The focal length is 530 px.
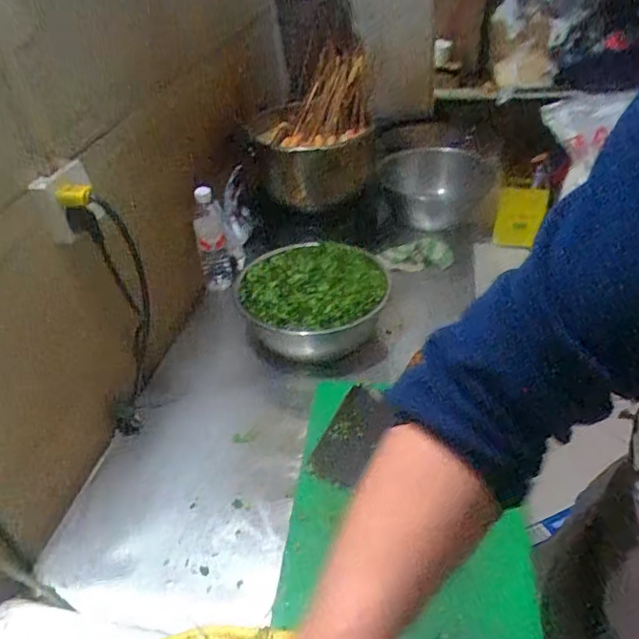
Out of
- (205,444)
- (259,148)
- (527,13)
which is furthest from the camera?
(527,13)

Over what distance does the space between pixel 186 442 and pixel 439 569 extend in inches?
24.69

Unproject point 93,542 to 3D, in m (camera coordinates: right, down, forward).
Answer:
(-0.329, 0.324, 0.776)

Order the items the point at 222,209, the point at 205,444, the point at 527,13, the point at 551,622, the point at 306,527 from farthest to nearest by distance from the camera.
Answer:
the point at 527,13, the point at 222,209, the point at 205,444, the point at 306,527, the point at 551,622

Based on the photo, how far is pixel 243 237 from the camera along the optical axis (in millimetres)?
1294

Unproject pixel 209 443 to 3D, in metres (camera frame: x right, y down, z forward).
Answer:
(-0.183, 0.205, 0.886)

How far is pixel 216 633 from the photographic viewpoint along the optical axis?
1.513 ft

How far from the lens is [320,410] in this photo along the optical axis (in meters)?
0.938

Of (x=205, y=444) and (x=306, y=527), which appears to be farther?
(x=205, y=444)

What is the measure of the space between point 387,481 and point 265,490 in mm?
512

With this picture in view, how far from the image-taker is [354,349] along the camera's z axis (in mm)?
1032

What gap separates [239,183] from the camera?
4.077 feet

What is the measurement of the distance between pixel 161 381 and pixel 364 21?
2.977 ft

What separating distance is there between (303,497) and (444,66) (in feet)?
4.373

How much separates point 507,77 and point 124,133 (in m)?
1.720

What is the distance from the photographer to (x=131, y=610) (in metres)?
0.693

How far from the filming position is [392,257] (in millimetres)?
1225

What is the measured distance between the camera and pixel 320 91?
1.158 metres

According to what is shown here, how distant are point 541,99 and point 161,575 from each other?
88.47 inches

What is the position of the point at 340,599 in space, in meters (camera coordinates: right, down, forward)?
(0.012, 0.169, 0.321)

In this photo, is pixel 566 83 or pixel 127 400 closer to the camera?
pixel 127 400

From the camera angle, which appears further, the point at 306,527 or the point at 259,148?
the point at 259,148

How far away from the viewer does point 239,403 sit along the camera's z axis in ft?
3.087
